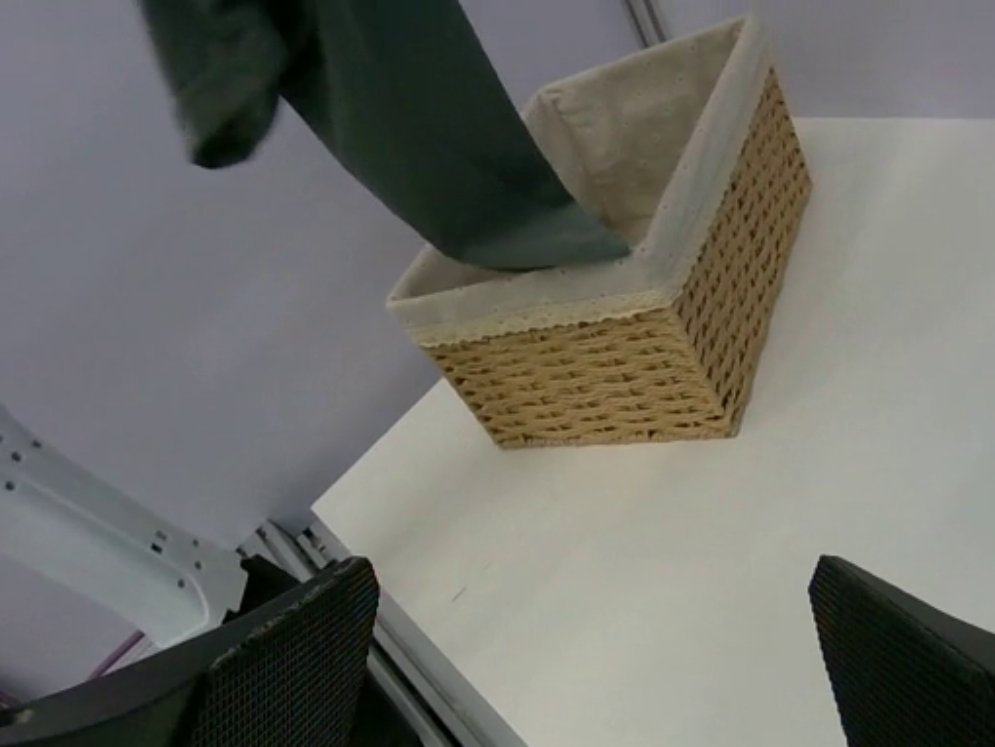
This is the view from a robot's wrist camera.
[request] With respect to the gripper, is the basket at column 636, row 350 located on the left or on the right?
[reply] right
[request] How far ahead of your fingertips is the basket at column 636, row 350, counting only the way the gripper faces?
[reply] about 14.0 inches
